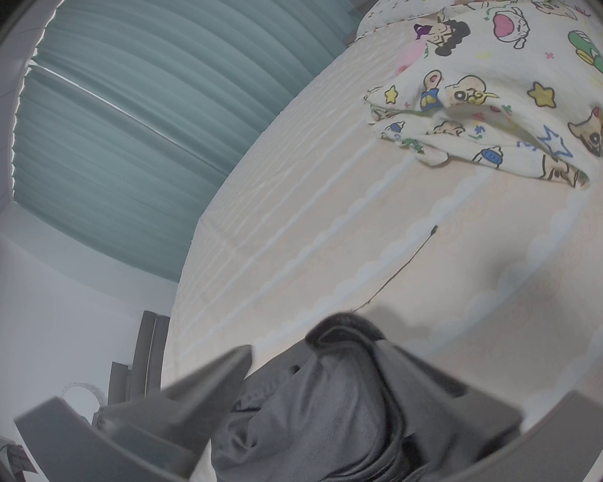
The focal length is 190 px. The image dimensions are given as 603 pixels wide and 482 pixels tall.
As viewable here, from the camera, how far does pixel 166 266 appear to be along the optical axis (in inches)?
77.84

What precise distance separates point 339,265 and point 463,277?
115 millimetres

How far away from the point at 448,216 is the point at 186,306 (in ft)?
2.414

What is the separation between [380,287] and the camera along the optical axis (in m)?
0.147

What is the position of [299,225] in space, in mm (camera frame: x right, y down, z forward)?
(-2, -22, 274)

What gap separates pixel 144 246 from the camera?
1708 millimetres

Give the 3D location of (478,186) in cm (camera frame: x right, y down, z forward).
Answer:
(14.5, -4.8, 11.4)

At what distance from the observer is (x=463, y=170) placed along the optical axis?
0.421 ft

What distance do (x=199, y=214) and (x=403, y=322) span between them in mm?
1882

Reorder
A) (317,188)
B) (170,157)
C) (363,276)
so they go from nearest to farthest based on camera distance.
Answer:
(363,276)
(317,188)
(170,157)

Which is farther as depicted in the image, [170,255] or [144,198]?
[170,255]

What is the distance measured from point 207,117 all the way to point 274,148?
38.75 inches

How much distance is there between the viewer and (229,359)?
0.078m

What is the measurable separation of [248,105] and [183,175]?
759 mm

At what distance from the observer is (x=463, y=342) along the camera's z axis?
84 millimetres

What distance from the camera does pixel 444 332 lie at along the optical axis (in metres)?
0.096

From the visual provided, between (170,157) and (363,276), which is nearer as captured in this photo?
(363,276)

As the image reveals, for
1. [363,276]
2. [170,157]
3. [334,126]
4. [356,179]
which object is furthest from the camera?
[170,157]

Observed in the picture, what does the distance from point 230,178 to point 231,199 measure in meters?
0.383

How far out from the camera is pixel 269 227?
34.2cm

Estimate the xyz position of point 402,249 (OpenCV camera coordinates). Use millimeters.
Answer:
(86, 7, 146)

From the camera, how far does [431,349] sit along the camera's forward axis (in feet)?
0.320

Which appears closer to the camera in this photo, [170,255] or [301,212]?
[301,212]
